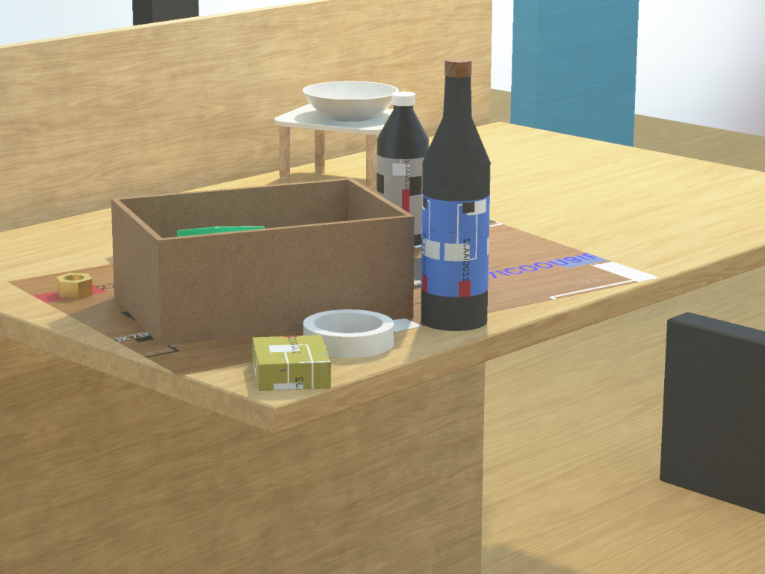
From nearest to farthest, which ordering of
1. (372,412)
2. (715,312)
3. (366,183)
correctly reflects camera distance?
(366,183) → (372,412) → (715,312)

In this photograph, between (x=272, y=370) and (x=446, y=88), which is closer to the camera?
(x=272, y=370)

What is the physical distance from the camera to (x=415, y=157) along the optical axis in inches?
103.12

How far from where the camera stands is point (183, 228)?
7.955ft

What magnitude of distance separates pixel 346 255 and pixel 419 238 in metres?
0.366

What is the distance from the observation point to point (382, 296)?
2330 mm

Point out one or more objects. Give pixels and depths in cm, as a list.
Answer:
- bottle (403, 158): 261.6 cm
- nut (74, 285): 241.0 cm

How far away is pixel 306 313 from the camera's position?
2.300 m

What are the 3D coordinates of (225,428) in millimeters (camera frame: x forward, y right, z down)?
(3131, -239, 216)

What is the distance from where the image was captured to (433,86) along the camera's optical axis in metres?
3.321

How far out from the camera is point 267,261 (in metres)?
2.265

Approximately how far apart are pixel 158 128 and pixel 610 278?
2.464ft

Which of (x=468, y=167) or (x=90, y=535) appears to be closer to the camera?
(x=468, y=167)

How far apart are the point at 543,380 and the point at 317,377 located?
269.0 cm

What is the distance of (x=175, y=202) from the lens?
7.914 ft

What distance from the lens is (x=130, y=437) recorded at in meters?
2.991

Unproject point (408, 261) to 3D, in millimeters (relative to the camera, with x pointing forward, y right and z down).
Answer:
(2330, 29, -28)

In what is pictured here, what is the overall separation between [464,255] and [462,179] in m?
0.088
